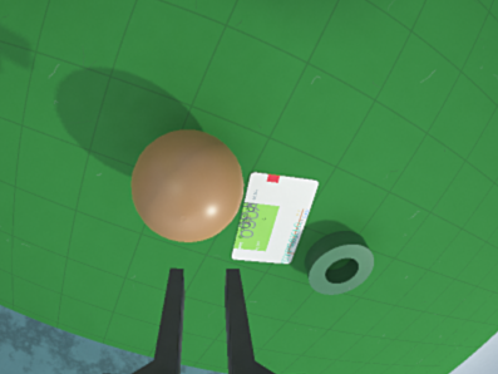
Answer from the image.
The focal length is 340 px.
How far ahead of the fingertips, in the direction they point, is the card?
Options: 3 in | 7 in | 4 in | 2 in
-> 4 in
How far does the TCP still need to travel forward to reach the level of the roll of tape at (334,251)?
Options: 4 in | 10 in | 6 in
-> 4 in
If the end effector travels 4 in straight along where it's pointed, does it stop short of the ball?
Options: No | Yes
-> No
